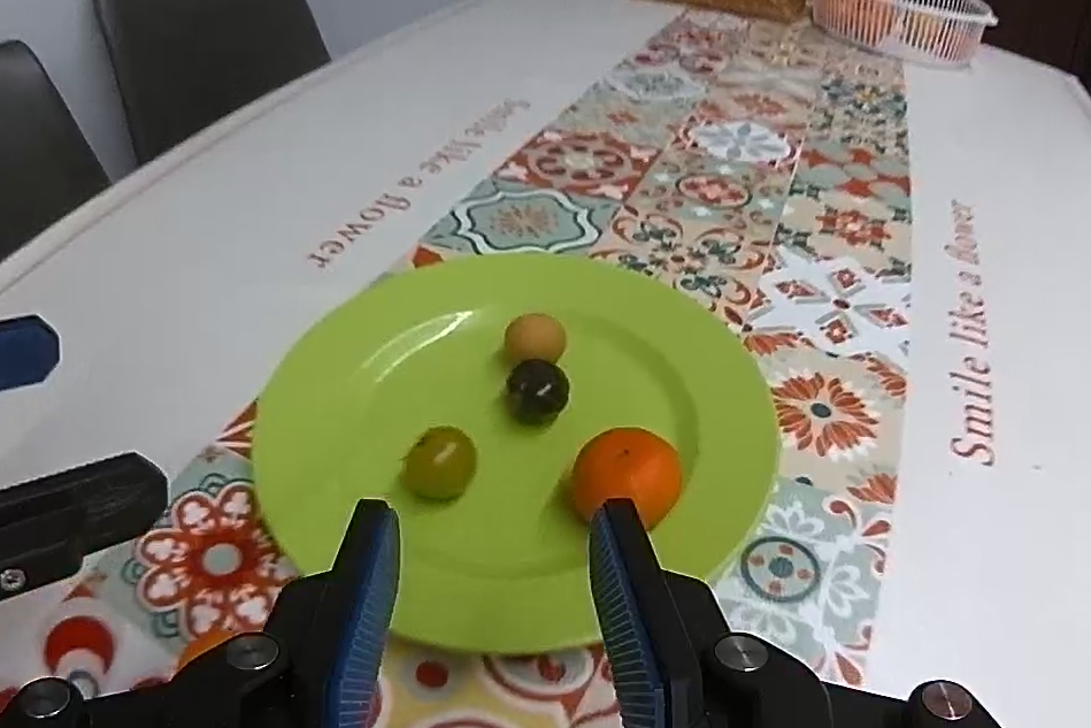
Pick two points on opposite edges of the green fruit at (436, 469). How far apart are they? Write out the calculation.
True size ≈ 2.9 cm
Edges: (420, 495), (462, 431)
Size in pixels = sqrt((462 - 420)^2 + (495 - 431)^2) = 77 px
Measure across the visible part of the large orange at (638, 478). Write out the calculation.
True size ≈ 4.0 cm
Edges: (572, 469), (682, 484)
Size in pixels = sqrt((682 - 572)^2 + (484 - 469)^2) = 111 px
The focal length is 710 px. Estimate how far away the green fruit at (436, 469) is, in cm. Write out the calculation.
Depth = focal length * true size / size in pixels = 710 * 2.9 / 77 = 26.7 cm
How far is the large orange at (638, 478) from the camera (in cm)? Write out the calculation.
Depth = focal length * true size / size in pixels = 710 * 4.0 / 111 = 25.6 cm
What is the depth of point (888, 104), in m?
0.601
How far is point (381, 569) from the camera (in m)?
0.103
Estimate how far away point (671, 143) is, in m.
0.526
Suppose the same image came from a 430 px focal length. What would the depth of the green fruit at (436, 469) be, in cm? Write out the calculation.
Depth = focal length * true size / size in pixels = 430 * 2.9 / 77 = 16.2 cm
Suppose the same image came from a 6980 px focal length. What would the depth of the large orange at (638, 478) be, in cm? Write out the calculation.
Depth = focal length * true size / size in pixels = 6980 * 4.0 / 111 = 251.5 cm
